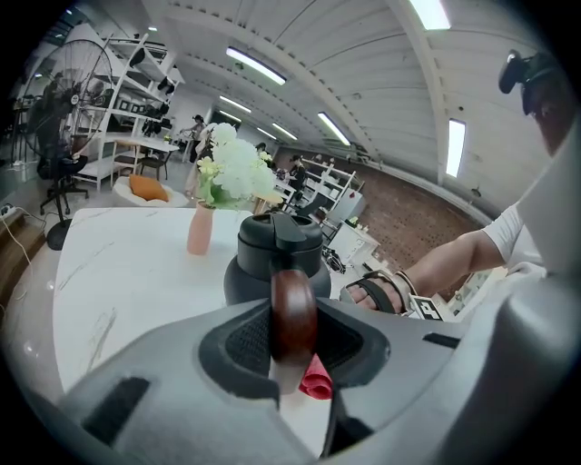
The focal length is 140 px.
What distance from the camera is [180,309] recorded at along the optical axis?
0.614 feet

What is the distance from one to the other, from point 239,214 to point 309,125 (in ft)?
16.54

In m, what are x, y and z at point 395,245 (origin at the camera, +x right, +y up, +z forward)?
(2.653, -0.370, 2.962)

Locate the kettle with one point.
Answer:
[272, 263]

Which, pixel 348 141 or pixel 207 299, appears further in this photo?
pixel 348 141

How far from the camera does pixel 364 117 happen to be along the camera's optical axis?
2203 millimetres

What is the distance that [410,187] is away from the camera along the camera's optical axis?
278.6 cm

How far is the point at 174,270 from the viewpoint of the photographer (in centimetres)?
24.1

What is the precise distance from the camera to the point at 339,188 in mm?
3952

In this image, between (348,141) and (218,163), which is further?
(348,141)

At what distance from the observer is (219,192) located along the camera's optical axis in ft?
0.76

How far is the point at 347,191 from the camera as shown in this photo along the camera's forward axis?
3.64 meters

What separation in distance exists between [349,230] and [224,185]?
283.2cm

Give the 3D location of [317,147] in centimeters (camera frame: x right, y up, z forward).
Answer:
(111.2, 343.9, 508.3)

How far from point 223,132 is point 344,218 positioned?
3.77 meters

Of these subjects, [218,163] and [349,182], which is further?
[349,182]

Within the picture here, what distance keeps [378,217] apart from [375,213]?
13.6 cm

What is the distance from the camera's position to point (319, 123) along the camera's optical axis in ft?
11.98
